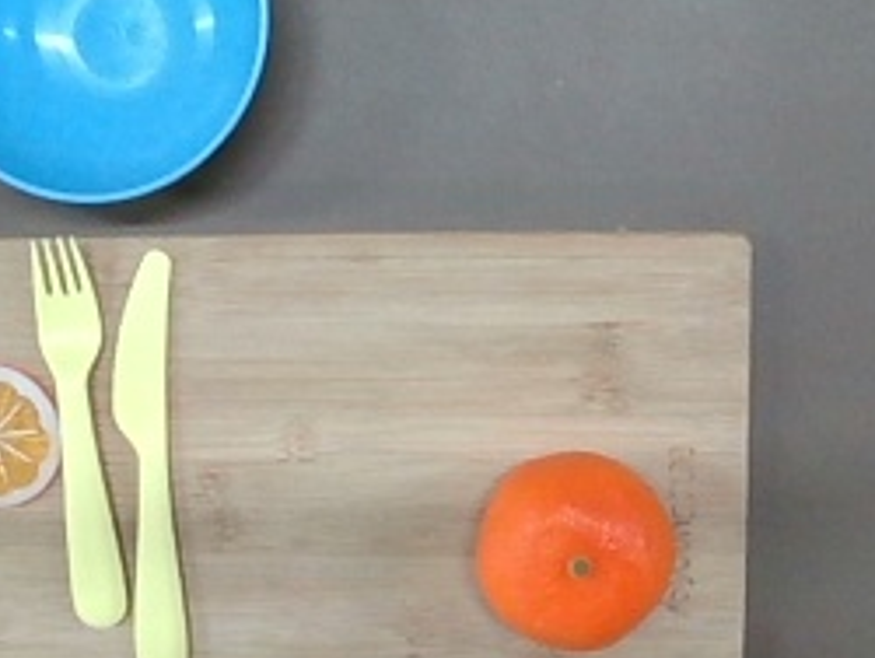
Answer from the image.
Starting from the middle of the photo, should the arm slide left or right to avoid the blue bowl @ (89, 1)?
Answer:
Right
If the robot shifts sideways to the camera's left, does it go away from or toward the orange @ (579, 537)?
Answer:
Away from
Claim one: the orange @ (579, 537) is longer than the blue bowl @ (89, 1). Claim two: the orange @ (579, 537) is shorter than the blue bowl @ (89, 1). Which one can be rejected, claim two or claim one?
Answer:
Claim one
